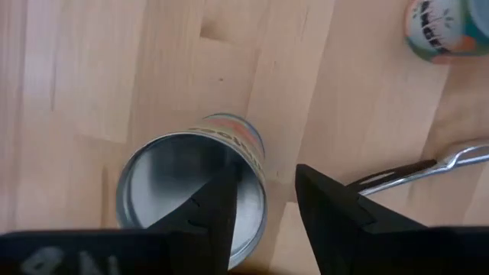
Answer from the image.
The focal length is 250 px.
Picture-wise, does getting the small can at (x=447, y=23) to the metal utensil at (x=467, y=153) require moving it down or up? down
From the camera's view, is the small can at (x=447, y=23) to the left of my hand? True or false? false
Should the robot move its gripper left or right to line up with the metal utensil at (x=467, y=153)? right
